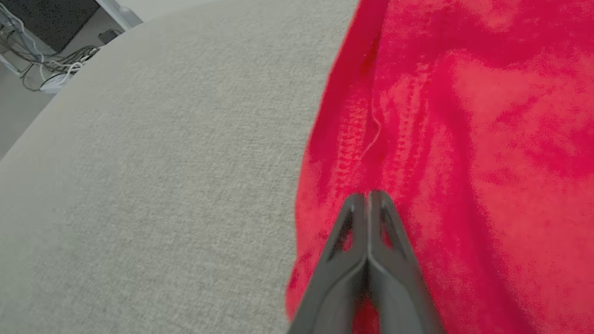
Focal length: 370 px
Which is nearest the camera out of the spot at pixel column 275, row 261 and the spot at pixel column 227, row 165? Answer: the spot at pixel column 275, row 261
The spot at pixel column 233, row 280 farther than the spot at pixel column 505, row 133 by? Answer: 0.07 meters
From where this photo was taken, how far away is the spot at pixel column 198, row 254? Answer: 0.19 meters
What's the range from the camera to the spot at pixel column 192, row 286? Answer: 0.18 meters
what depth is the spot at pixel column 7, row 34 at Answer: 1.66 meters
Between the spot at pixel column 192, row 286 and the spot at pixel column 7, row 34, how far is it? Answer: 1.95 meters
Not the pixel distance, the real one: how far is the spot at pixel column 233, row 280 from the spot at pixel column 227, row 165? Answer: 0.07 meters
